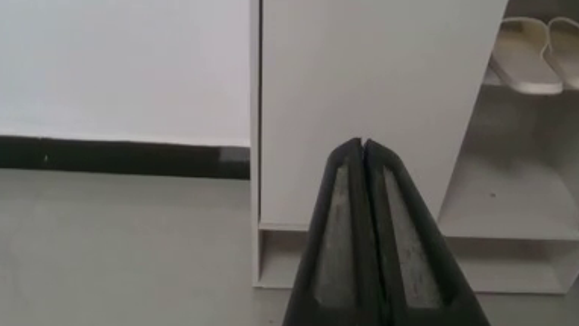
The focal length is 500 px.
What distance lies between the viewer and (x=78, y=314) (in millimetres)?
485

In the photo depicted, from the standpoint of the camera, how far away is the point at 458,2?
1.050ft

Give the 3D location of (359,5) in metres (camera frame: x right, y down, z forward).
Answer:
(0.045, -0.100, 0.320)

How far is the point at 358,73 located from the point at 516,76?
141mm

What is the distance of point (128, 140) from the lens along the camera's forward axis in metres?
0.606

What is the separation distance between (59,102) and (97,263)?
0.617ft

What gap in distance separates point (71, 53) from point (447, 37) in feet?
1.302

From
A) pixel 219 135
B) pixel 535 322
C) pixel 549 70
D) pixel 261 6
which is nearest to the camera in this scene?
pixel 261 6

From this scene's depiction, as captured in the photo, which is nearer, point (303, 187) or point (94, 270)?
point (303, 187)

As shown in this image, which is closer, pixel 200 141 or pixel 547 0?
pixel 547 0

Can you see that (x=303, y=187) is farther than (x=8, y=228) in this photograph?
No

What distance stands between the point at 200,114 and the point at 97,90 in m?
0.114

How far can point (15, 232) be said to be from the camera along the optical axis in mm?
559

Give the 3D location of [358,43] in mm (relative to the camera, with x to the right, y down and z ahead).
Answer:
(47, -80, 336)

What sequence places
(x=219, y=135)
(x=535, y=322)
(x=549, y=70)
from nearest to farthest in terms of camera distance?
(x=549, y=70)
(x=535, y=322)
(x=219, y=135)

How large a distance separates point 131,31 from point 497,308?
480 mm

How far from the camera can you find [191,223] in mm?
574

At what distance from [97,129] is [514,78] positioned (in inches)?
17.93

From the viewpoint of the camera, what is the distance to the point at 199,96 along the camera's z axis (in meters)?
0.572

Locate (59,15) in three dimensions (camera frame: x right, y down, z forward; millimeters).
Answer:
(-230, -147, 522)

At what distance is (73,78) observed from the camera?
562 mm

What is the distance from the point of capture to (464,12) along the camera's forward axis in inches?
12.77

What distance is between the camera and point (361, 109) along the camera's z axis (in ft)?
1.213
